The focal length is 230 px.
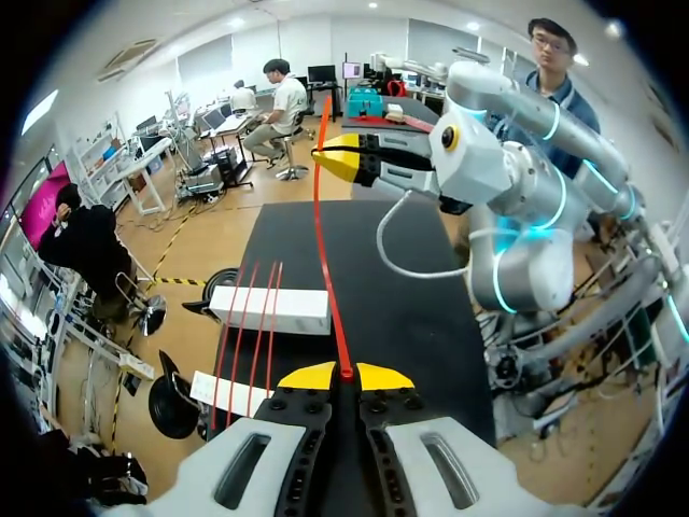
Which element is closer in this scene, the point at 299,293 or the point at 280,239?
the point at 299,293

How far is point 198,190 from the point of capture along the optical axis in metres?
2.152

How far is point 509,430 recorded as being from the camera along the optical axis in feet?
2.387

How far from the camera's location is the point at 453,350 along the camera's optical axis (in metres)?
0.503

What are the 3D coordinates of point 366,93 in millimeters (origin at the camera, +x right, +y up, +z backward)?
(181, 1836, -1907)

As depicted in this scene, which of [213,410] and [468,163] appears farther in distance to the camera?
[213,410]

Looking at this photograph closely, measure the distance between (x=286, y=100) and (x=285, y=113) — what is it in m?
0.139

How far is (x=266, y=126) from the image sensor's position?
5.959ft

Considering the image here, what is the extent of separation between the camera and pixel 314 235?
0.749 meters

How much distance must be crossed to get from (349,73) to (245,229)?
3591 millimetres

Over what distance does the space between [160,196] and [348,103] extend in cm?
299.9

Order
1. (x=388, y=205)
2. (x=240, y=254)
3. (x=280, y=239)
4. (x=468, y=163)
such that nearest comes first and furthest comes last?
(x=468, y=163) → (x=280, y=239) → (x=388, y=205) → (x=240, y=254)

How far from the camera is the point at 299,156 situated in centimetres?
281.8

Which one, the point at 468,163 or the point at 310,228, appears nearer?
the point at 468,163

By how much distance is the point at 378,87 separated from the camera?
9.583ft

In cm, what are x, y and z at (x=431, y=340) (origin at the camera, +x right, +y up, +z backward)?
(20.4, -18.7, -52.3)

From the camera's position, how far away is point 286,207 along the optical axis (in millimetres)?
846

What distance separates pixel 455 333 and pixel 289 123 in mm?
2170

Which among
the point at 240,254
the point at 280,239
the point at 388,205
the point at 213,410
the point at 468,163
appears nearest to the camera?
the point at 468,163

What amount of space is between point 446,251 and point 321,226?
431mm

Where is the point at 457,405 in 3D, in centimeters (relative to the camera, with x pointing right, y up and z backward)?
(25.0, -32.4, -41.6)

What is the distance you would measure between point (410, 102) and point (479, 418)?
9.710 feet

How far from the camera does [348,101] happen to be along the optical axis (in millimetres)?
1493
